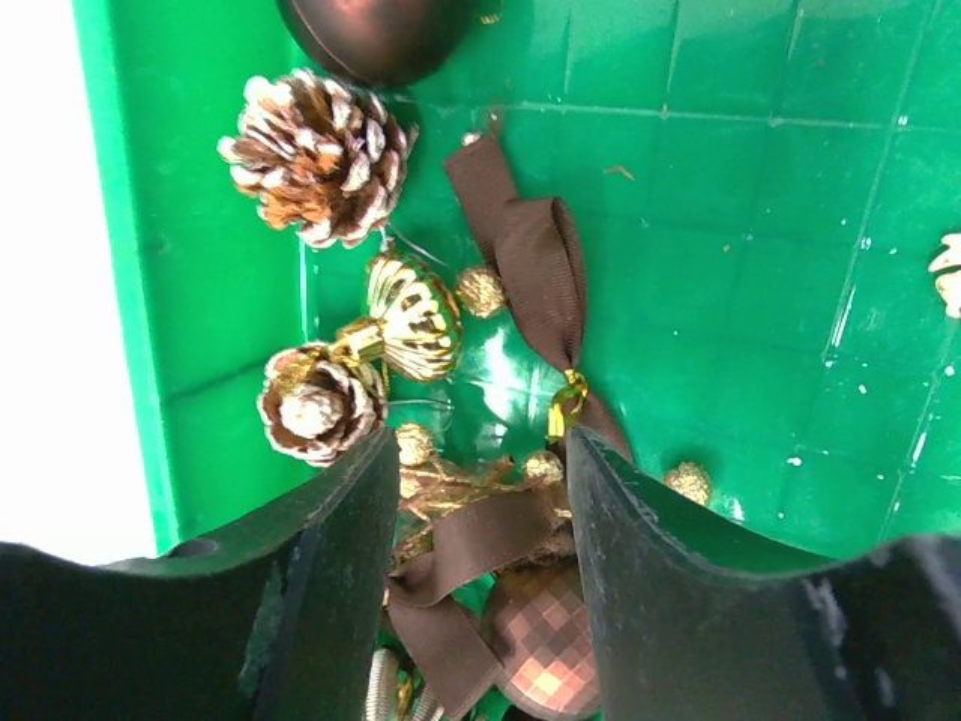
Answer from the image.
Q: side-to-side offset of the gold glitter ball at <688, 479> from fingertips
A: Right 5.9 cm
